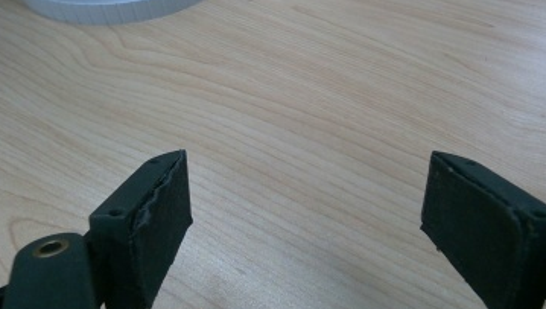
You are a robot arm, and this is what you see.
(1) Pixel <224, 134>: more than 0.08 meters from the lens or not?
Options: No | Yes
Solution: Yes
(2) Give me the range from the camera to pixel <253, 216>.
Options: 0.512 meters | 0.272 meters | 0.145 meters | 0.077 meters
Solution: 0.145 meters
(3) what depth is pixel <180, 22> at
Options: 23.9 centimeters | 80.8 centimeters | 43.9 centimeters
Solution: 23.9 centimeters
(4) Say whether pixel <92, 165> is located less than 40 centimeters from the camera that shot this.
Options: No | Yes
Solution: Yes
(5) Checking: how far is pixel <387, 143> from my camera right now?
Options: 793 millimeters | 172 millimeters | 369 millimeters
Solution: 172 millimeters
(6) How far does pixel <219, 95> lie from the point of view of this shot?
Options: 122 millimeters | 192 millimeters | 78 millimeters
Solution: 192 millimeters
